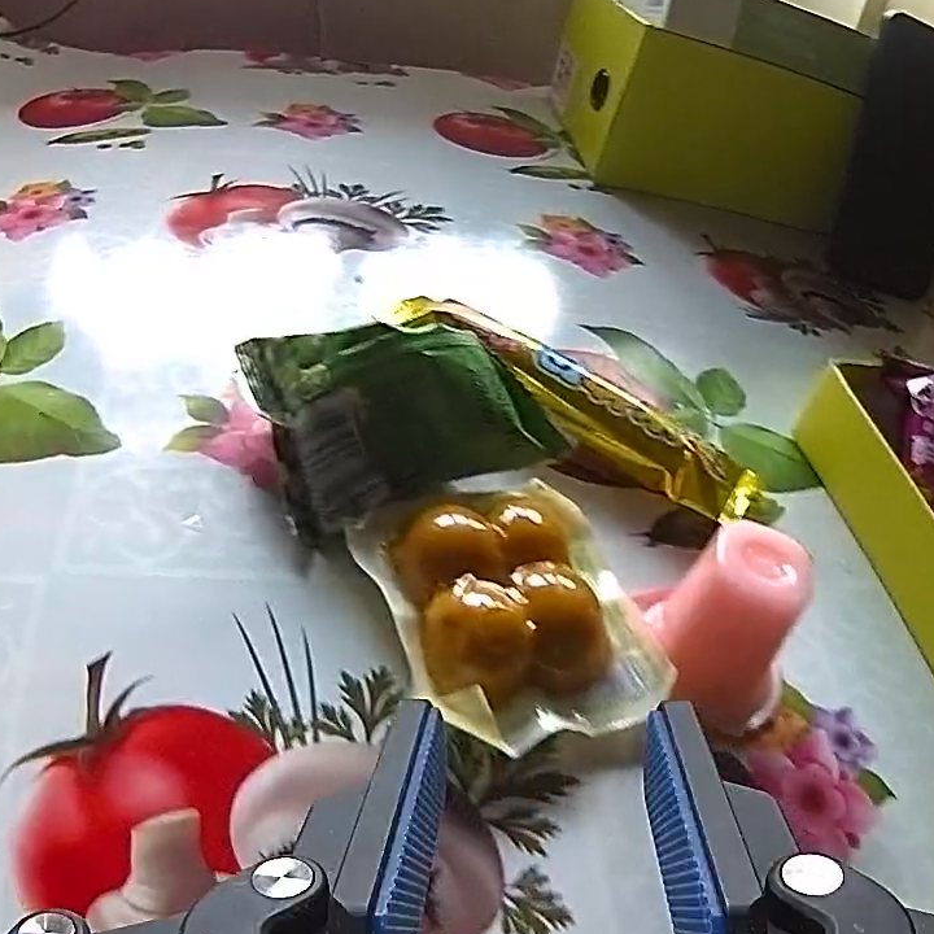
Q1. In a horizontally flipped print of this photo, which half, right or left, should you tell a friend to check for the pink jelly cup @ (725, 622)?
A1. left

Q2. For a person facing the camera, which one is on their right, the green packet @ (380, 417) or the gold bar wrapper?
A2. the green packet

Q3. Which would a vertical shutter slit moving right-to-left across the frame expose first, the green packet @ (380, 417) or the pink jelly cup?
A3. the pink jelly cup

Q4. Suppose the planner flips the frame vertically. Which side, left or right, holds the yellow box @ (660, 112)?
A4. right

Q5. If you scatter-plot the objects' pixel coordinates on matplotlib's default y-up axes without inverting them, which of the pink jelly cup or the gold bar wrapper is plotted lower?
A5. the gold bar wrapper

